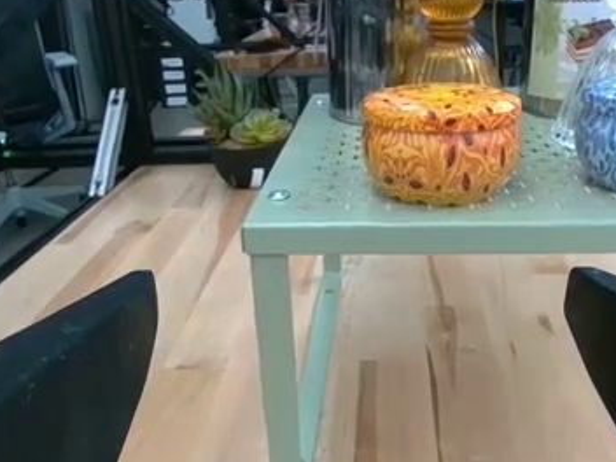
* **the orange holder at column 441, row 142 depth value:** 0.193 meters
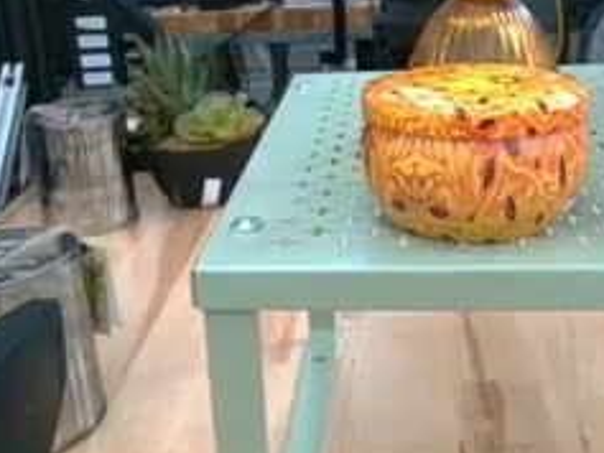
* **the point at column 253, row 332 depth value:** 0.220 meters
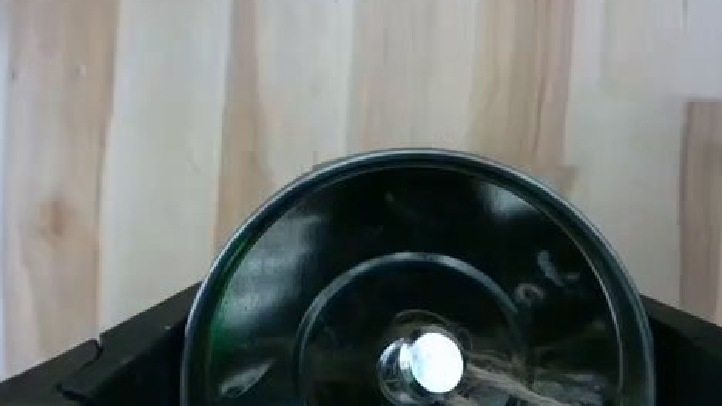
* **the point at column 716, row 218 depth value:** 0.205 meters
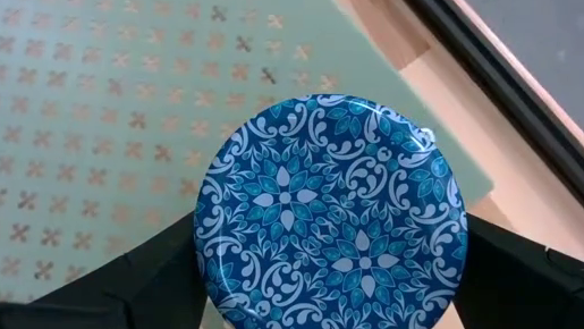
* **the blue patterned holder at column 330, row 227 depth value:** 0.081 meters
